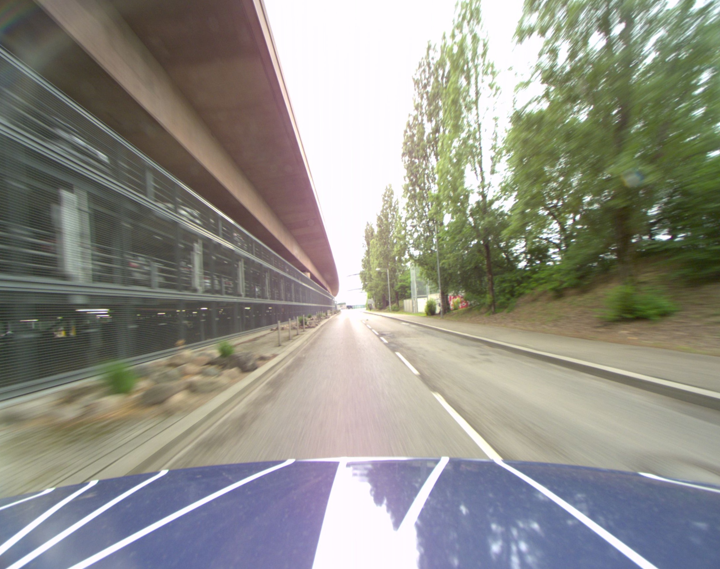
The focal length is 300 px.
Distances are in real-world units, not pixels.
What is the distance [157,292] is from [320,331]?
10.4m

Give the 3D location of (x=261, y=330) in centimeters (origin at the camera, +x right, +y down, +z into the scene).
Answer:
(-626, 287, 1833)

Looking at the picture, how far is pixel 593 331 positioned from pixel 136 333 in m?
15.2

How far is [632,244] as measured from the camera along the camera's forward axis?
11.1 meters

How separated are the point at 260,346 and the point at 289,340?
143cm

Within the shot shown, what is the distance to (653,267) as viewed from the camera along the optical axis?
12484 millimetres

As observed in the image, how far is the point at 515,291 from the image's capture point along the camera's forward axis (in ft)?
73.7

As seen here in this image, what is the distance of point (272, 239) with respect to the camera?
28.0m

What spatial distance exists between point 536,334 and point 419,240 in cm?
1789

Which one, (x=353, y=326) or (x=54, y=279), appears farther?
(x=353, y=326)

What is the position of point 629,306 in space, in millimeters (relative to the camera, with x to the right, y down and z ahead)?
(9277, 808, 10881)

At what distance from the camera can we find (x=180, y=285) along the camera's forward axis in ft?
32.1

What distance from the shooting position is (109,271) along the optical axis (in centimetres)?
704

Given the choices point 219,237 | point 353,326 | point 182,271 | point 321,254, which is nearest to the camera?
point 182,271

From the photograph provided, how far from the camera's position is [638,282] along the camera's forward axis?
1375 centimetres

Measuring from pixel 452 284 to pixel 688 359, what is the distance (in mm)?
19973

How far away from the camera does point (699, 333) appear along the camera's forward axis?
8868mm

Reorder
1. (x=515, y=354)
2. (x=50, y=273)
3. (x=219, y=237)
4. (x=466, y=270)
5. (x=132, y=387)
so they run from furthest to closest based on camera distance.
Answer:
(x=466, y=270) > (x=219, y=237) > (x=515, y=354) > (x=50, y=273) > (x=132, y=387)

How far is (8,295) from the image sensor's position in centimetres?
462

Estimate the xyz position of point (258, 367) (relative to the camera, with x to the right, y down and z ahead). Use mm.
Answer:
(-2650, 2134, 7432)

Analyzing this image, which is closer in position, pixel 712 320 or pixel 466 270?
pixel 712 320

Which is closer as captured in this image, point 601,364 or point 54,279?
point 54,279

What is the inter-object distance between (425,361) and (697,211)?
11261mm
